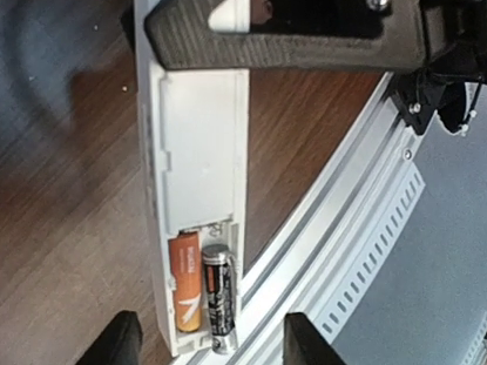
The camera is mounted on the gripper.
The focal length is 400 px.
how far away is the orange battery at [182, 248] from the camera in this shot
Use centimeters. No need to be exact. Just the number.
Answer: 12
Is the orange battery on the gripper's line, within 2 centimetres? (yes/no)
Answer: yes
